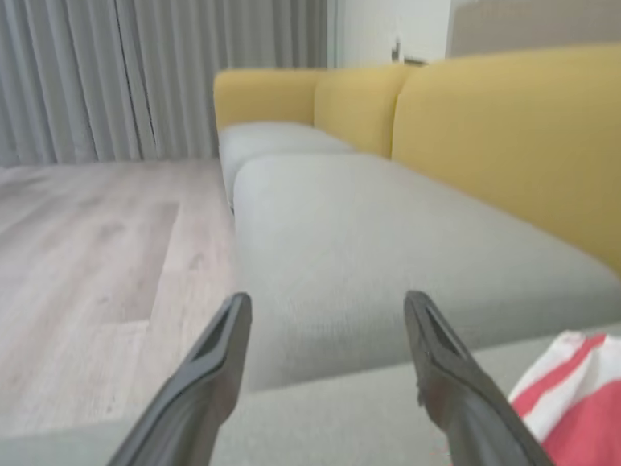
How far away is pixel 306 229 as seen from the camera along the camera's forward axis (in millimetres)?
688

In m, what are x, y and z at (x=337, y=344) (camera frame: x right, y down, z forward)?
(0.032, 0.131, 0.454)

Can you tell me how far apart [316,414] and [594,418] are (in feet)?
0.61

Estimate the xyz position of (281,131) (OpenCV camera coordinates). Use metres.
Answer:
(-0.144, -0.517, 2.089)

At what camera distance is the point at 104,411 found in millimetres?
752

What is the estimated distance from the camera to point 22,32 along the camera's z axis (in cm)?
289.5

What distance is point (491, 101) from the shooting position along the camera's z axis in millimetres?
979

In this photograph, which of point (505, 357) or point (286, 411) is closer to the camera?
point (286, 411)

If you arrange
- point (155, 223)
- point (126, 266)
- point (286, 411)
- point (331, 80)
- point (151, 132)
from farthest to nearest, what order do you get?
point (151, 132) > point (331, 80) > point (155, 223) > point (126, 266) > point (286, 411)

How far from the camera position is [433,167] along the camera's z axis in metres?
1.23

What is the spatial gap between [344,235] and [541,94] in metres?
0.54

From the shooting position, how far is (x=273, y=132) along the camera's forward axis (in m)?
2.08

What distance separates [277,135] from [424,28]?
0.83m

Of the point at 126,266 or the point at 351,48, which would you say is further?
the point at 351,48

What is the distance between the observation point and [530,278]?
0.53 meters

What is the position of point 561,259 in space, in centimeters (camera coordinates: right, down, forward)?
(39.1, 4.1, 59.2)

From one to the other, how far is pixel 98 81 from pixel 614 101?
3.34m

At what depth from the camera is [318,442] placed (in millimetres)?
244

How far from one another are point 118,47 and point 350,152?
2.39 metres

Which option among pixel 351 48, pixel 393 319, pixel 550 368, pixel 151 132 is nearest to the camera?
pixel 550 368

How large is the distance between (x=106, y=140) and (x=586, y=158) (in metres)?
3.33

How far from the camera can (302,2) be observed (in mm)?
3240
